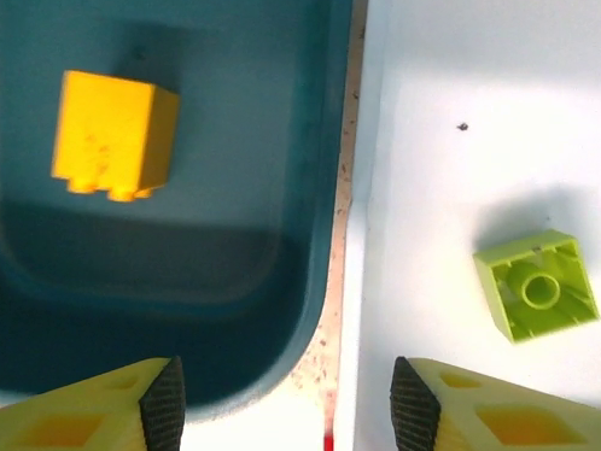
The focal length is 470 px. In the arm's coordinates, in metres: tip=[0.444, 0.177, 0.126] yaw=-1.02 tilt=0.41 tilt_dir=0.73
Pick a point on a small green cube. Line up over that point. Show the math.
Small green cube: pixel (535, 282)
Going straight down, the gripper lands at: (298, 320)
Gap right in the picture: about 0.085 m
Gap up in the picture: about 0.002 m
Picture right, in the arm's axes = (cos(yaw), sin(yaw)) = (cos(-1.02), sin(-1.02)) = (0.523, -0.852)
Picture up, in the arm's axes = (-sin(yaw), cos(yaw)) = (0.852, 0.523)
Move = gap right * picture right + gap up * picture up = 0.085 * (0.523, -0.852) + 0.002 * (0.852, 0.523) = (0.046, -0.071) m
Target = tip + move = (0.444, 0.177) + (0.046, -0.071) = (0.490, 0.106) m
Length of the move = sqrt(0.046^2 + (-0.071)^2) = 0.085 m
Already lined up (within 0.02 m)? 0.085 >= 0.02, so no
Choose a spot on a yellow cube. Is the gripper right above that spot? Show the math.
Yellow cube: pixel (116, 122)
Going straight down, the gripper lands at: (298, 320)
Gap right in the picture: about -0.066 m
Gap up in the picture: about 0.061 m
Picture right, in the arm's axes = (cos(yaw), sin(yaw)) = (cos(-1.02), sin(-1.02)) = (0.523, -0.852)
Picture up, in the arm's axes = (-sin(yaw), cos(yaw)) = (0.852, 0.523)
Move = gap right * picture right + gap up * picture up = -0.066 * (0.523, -0.852) + 0.061 * (0.852, 0.523) = (0.017, 0.088) m
Target = tip + move = (0.444, 0.177) + (0.017, 0.088) = (0.461, 0.265) m
Length of the move = sqrt(0.017^2 + 0.088^2) = 0.090 m
Lined up (within 0.02 m)? 0.090 >= 0.02, so no
